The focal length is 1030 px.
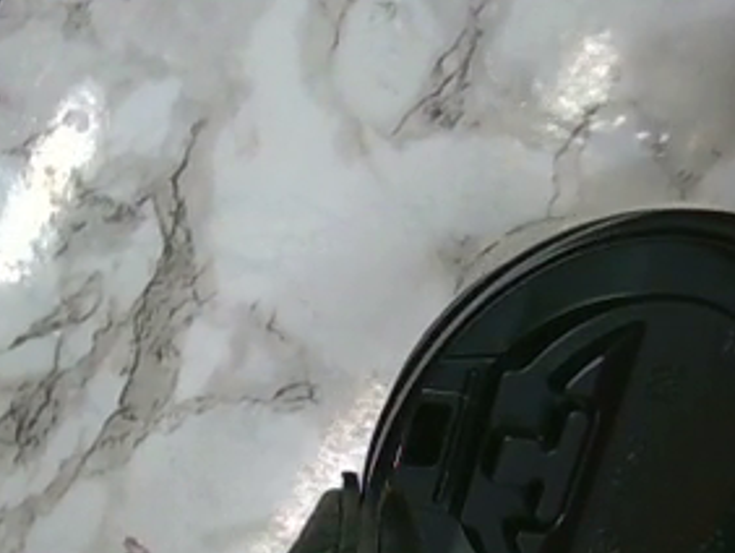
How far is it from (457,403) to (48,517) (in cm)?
19.3

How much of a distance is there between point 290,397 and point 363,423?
0.074 ft

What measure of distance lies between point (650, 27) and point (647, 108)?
21mm

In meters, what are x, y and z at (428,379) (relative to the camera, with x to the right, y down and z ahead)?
(0.009, 0.015, 0.152)

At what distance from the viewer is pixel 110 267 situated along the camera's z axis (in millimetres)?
292

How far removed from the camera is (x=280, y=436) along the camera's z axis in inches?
11.73

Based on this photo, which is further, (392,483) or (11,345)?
(11,345)

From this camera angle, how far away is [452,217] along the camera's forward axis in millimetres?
287

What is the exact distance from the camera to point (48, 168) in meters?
0.288

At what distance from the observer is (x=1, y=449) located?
0.985ft

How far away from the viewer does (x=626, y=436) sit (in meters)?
0.157

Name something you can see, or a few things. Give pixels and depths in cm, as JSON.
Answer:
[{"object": "lid", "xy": [663, 442], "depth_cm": 15.9}]

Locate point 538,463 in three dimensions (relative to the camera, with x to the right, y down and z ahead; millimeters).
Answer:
(26, 29, 156)

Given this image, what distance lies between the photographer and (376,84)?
28.3 centimetres

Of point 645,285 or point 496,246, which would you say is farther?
point 496,246

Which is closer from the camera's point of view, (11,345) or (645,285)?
(645,285)

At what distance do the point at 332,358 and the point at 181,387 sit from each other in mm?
45

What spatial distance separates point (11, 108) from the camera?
286mm
